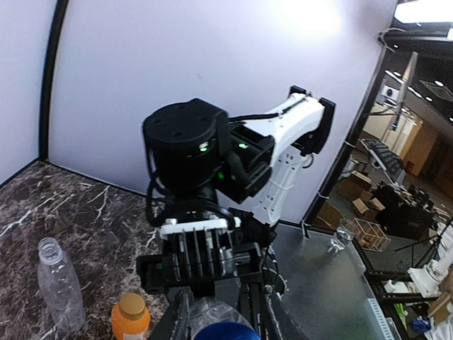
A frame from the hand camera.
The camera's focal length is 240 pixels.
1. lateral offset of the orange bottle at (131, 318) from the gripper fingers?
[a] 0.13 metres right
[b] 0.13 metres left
b
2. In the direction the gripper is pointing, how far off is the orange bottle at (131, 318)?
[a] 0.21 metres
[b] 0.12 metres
b
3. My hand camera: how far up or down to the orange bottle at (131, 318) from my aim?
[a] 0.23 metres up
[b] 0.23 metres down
b
